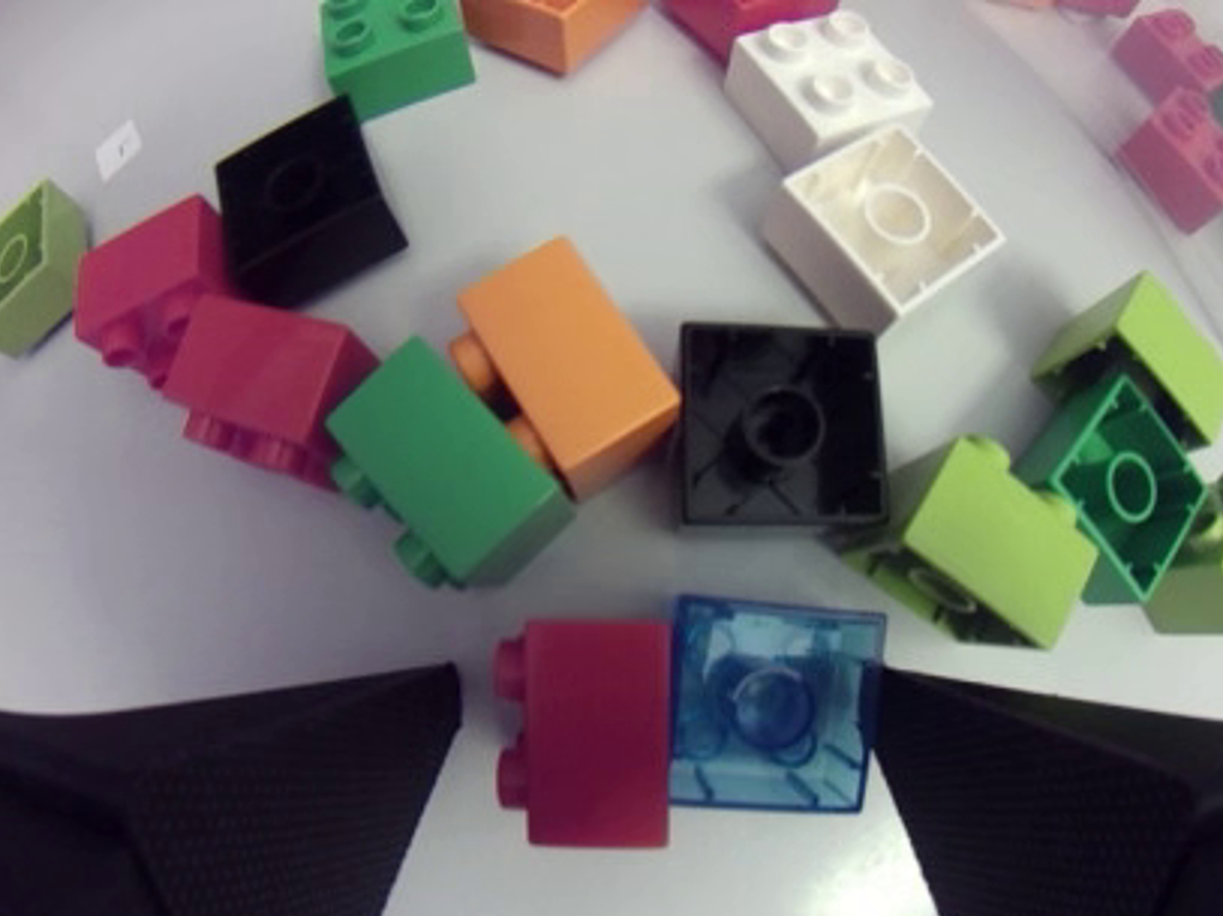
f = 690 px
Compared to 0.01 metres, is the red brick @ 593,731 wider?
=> Yes.
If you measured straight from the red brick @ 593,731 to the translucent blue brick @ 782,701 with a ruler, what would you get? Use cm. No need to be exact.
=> My estimate is 3 centimetres.
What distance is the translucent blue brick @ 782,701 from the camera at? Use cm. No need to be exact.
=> Somewhere near 10 centimetres.
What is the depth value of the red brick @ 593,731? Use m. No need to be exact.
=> 0.09 metres from the camera.
